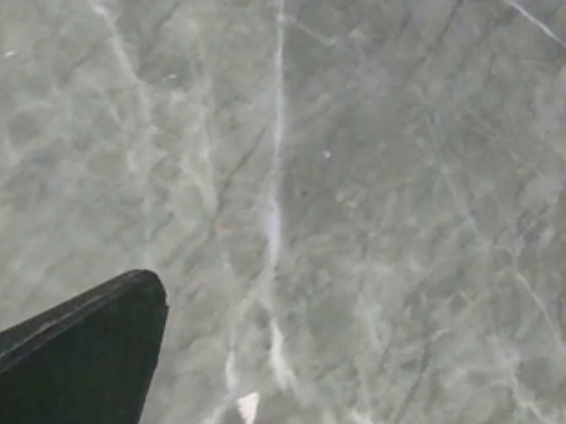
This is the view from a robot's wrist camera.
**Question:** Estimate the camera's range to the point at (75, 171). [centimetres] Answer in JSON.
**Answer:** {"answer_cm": 27.6}

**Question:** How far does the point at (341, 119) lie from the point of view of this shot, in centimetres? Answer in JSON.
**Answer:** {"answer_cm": 25.5}

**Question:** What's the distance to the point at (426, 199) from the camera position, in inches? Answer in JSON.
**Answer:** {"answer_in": 9.6}

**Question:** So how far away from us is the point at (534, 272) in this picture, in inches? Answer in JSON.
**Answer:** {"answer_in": 9.1}

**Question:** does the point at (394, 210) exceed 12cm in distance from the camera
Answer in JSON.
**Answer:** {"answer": true}

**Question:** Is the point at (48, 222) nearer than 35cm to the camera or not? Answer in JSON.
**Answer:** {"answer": true}

